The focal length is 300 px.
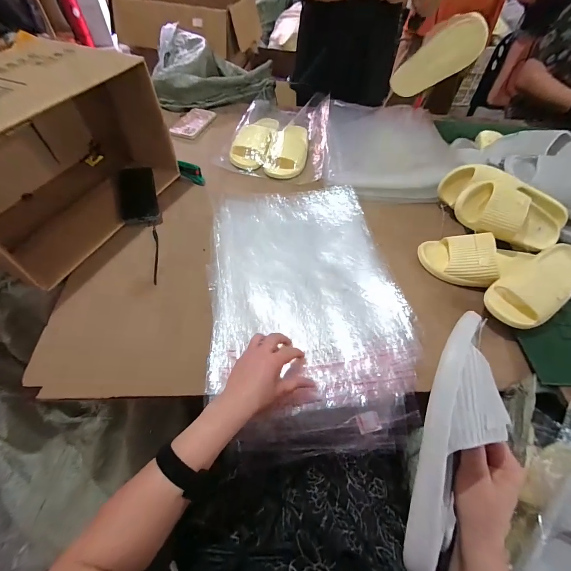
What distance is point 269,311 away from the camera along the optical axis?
21.33 inches

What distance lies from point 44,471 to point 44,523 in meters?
0.13

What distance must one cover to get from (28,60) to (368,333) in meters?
0.81

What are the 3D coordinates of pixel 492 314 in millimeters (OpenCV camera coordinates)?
(391, 55, 566)

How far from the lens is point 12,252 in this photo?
24.89 inches

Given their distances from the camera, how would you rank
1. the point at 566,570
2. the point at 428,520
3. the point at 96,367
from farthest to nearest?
the point at 96,367 → the point at 566,570 → the point at 428,520

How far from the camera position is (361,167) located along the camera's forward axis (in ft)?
2.72

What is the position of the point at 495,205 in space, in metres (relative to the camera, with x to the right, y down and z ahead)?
(0.428, -0.162, 0.617)

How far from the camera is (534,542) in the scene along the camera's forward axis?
0.38 metres

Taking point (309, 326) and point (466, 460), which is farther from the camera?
point (309, 326)

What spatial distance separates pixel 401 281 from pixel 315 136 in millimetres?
553

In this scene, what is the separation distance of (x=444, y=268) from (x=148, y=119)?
0.73 m

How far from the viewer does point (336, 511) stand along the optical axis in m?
0.48

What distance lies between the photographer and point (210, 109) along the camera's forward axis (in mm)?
1006

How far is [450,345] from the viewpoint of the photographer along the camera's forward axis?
0.30 m

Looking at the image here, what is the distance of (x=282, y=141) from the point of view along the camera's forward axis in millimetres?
816

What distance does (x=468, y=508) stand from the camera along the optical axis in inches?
12.53

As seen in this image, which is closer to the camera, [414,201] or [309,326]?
[309,326]

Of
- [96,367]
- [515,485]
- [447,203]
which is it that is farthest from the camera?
[447,203]

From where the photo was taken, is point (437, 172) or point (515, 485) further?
point (437, 172)

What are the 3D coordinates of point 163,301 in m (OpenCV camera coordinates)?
(-0.283, 0.037, 0.698)

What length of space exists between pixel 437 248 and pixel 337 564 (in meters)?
0.59

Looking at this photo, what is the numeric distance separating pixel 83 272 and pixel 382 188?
2.372 feet
